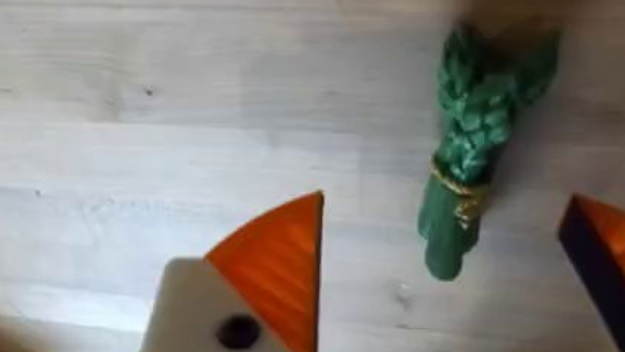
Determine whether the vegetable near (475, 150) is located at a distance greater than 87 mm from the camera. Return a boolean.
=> true
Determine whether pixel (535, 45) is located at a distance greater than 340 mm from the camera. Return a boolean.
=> false
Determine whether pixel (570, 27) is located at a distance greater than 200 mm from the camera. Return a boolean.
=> false
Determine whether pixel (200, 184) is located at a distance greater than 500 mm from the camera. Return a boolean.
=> false
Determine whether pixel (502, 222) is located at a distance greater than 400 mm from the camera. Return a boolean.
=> false
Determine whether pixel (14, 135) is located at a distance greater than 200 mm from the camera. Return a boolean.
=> true
